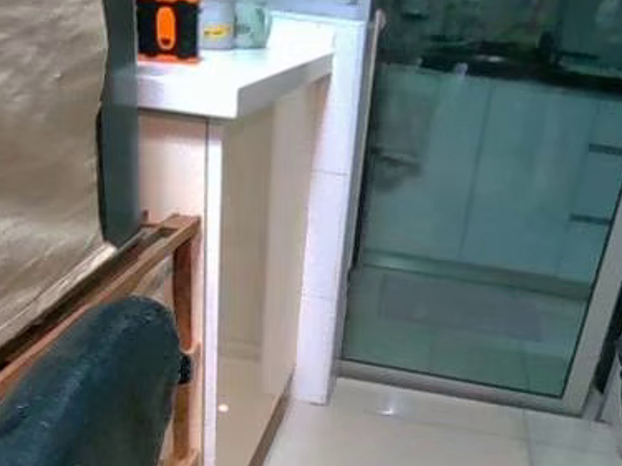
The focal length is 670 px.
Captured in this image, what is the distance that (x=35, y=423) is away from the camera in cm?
6.5

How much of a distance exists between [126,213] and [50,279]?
0.516 feet

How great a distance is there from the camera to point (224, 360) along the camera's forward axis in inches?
37.21

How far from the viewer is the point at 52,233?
1.791ft

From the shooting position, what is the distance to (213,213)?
0.847 metres

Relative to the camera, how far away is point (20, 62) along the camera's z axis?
476 mm

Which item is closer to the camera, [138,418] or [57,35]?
[138,418]

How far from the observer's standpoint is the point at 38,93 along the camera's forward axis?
0.502 metres

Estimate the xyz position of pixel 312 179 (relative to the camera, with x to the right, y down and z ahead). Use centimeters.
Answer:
(0.5, -10.1, 131.1)

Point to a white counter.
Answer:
[241, 72]

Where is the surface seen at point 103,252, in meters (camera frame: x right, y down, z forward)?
(-0.188, 0.019, 0.627)

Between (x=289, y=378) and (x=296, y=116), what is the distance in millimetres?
567

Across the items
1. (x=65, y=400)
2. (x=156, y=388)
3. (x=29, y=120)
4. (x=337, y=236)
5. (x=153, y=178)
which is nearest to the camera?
(x=65, y=400)

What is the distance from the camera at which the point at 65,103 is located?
53.8 centimetres

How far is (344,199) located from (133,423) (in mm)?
1243

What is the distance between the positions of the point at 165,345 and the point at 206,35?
1080mm

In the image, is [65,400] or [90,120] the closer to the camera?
[65,400]

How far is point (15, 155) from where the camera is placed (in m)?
0.489
